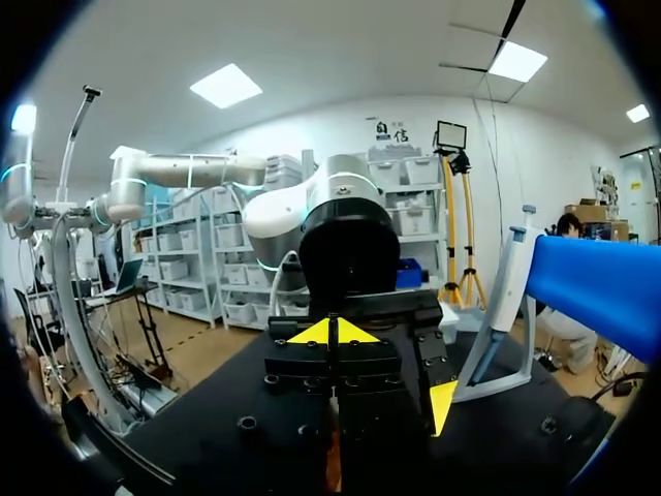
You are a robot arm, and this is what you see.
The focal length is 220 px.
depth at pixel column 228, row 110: 2.12 metres.
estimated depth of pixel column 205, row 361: 1.48 metres.
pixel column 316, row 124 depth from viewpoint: 2.36 metres.
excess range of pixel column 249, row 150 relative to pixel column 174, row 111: 0.84 metres.
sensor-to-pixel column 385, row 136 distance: 2.20 metres.
